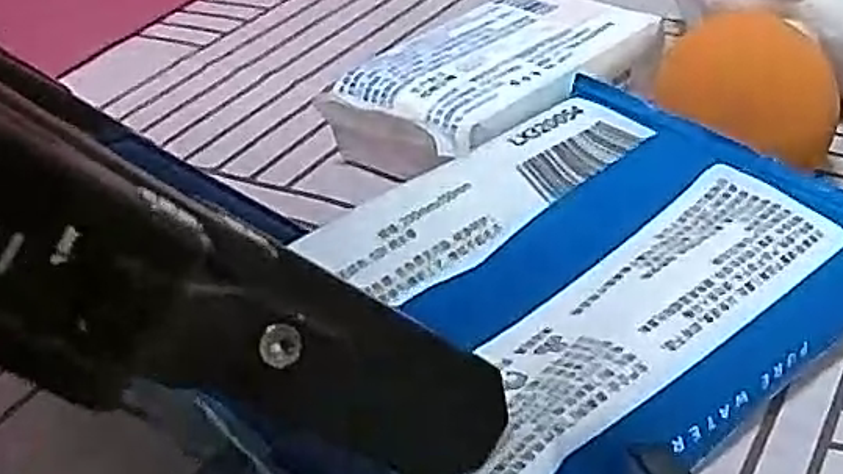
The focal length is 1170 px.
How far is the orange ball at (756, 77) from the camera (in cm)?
24.3
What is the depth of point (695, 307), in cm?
17.3
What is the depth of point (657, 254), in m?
0.18
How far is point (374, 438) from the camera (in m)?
0.13
